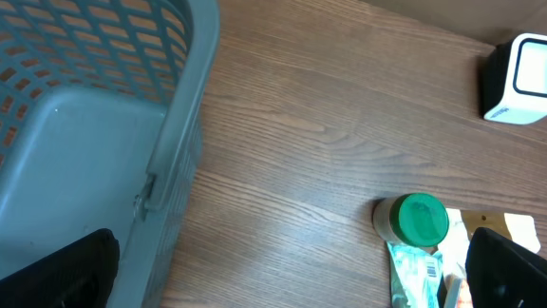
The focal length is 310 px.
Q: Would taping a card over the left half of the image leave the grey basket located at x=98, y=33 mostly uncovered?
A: no
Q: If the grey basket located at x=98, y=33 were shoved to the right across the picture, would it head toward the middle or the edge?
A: the middle
